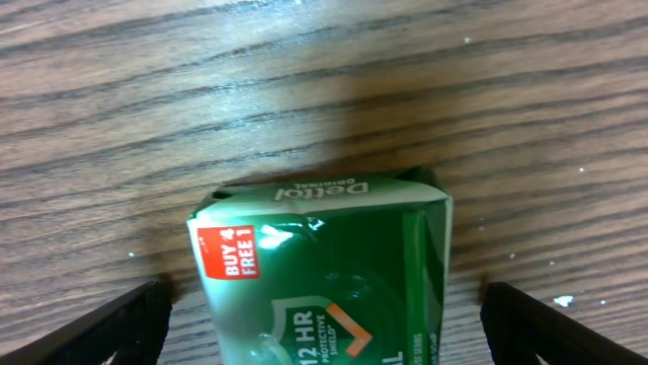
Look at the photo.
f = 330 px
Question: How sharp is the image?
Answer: Somewhat soft, slightly blurry

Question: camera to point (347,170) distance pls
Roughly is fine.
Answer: 9 centimetres

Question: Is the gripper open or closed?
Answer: The gripper is open.

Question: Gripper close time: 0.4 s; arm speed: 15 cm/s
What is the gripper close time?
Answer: 0.4 s

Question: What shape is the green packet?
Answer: Roughly a rectangular box

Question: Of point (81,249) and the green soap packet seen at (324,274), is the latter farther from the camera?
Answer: no

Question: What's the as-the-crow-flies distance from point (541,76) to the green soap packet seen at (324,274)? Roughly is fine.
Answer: 7 centimetres

